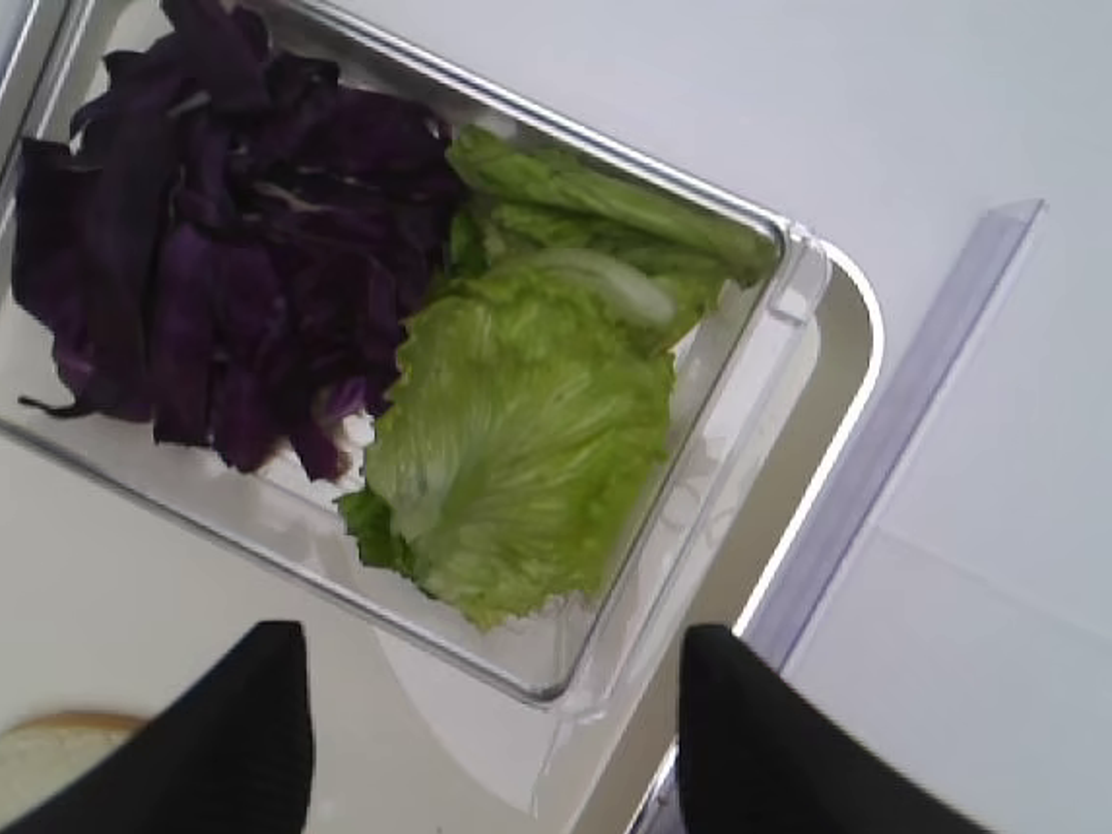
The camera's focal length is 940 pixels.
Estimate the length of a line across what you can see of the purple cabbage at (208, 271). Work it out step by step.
Physical span ~ 11.6 cm
Opposite edges: (153, 432), (284, 50)
Apparent span = sqrt((284 - 153)**2 + (432 - 50)**2) = 404 px
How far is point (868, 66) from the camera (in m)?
0.268
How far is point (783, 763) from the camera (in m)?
0.084
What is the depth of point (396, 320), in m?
0.266
